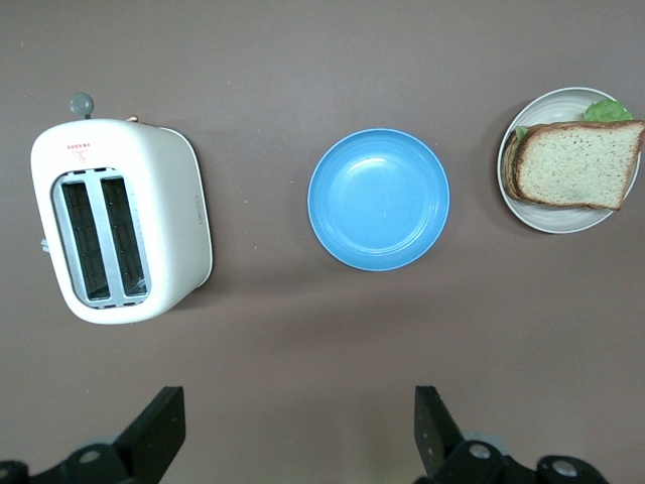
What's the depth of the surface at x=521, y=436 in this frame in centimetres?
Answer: 64.0 cm
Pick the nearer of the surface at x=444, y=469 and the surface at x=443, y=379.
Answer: the surface at x=444, y=469
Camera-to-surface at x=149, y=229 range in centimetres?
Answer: 41.3 cm
